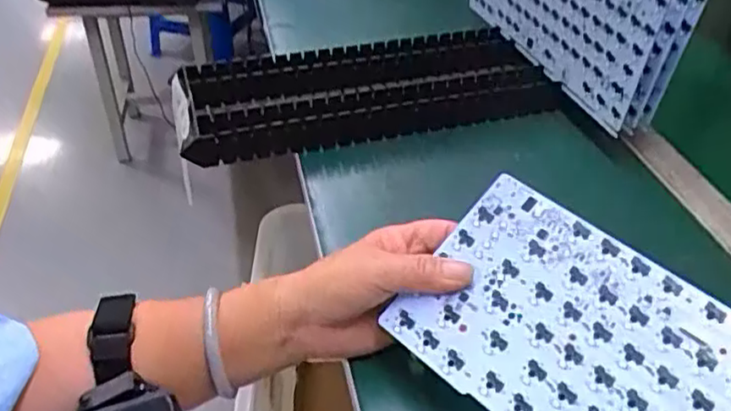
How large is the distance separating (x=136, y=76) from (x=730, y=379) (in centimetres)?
195.6

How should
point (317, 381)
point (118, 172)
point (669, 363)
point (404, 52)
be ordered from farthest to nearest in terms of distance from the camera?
1. point (118, 172)
2. point (317, 381)
3. point (404, 52)
4. point (669, 363)

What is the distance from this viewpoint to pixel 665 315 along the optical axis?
358mm

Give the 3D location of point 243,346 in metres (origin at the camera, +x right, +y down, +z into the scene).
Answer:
(-0.073, 0.084, 0.402)

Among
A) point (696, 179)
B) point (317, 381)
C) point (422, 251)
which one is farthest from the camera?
point (317, 381)

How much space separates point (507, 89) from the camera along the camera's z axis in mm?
660

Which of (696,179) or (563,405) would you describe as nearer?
(563,405)

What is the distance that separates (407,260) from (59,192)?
65.56 inches

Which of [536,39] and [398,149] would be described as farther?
[536,39]

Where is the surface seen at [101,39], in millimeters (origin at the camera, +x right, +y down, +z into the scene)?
(-703, -443, 1794)

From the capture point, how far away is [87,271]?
1811 mm

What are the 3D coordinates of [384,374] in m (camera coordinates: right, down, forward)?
(0.012, 0.104, 0.414)

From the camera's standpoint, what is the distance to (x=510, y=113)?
65.9cm

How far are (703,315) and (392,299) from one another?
0.168 meters

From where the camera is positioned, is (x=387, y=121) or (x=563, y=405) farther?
(x=387, y=121)

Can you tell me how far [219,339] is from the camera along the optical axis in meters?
0.408

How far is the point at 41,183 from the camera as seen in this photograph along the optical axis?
1852 millimetres

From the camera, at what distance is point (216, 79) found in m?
0.645

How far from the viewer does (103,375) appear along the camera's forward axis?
38.5 centimetres

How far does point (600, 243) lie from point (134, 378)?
27.4 centimetres

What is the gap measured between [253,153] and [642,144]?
34.0 cm

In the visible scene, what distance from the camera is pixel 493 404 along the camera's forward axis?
1.200 feet

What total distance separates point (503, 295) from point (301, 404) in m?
1.020
